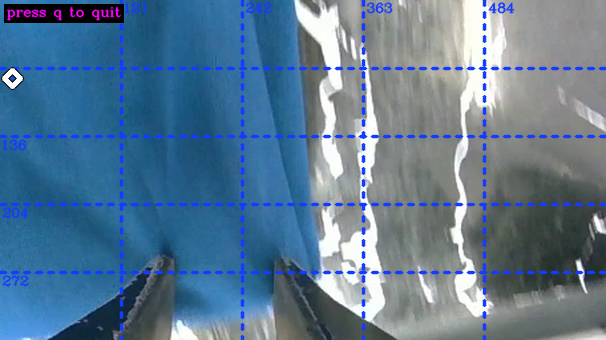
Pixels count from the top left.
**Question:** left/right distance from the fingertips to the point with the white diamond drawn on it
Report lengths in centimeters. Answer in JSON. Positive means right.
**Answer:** {"right_cm": -5.1}

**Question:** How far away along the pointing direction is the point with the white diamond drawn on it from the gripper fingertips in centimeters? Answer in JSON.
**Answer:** {"result_cm": 2.3}

